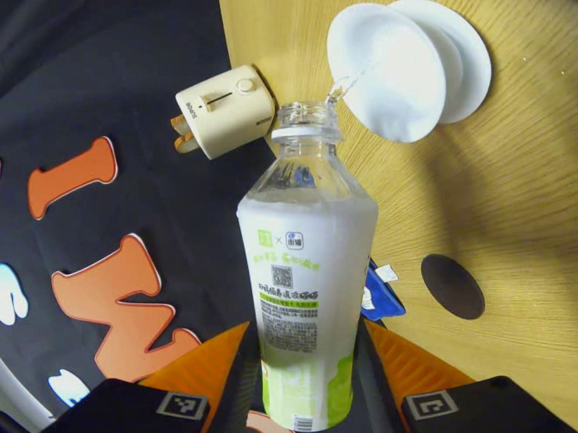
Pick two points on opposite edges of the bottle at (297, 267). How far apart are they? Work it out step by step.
Physical size ≈ 4.8 cm
Edge pixels: (250, 274), (368, 257)
Size in pixels = √((368 − 250)² + (274 − 257)²) = 119 px
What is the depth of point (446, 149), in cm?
19.4
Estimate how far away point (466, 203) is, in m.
0.203
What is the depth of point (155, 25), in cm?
54.2
